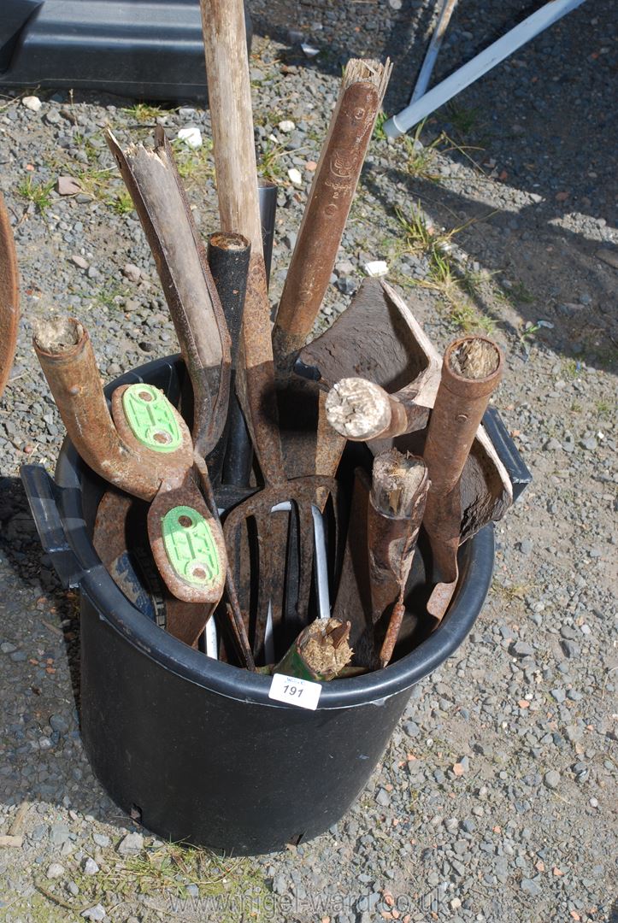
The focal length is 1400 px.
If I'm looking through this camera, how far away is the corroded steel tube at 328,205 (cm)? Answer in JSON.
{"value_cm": 118.8}
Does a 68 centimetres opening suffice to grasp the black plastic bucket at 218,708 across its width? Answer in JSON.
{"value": true}
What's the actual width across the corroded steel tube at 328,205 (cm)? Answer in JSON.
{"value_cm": 3.4}
